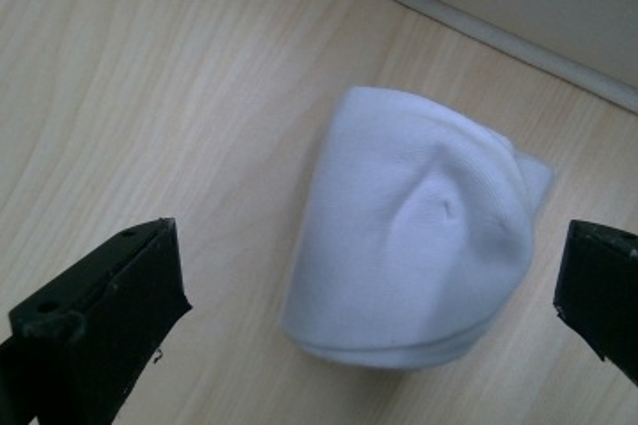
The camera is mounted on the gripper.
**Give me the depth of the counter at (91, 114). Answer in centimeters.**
The depth is 18.2 cm.

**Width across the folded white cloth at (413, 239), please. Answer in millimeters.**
Roughly 73 mm.

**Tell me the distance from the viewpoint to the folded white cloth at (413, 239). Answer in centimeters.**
About 12.5 cm from the camera.

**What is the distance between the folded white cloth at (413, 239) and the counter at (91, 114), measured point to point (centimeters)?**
Approximately 16.2 cm.

